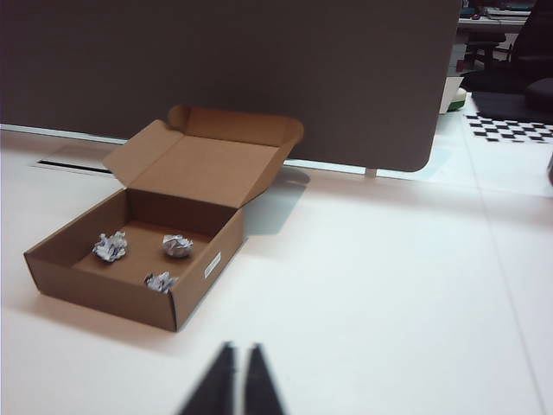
[INFO] the paper box at pixel <96, 290> left or right of hand: left
[INFO] camera-to-small white label at pixel <212, 265> distance (millimeters): 501
[INFO] gripper lateral delta to the small white label at pixel <212, 265> (millimeters): left: 86
[INFO] the paper box at pixel <96, 290> depth along approach from fingertips (millimeters): 271
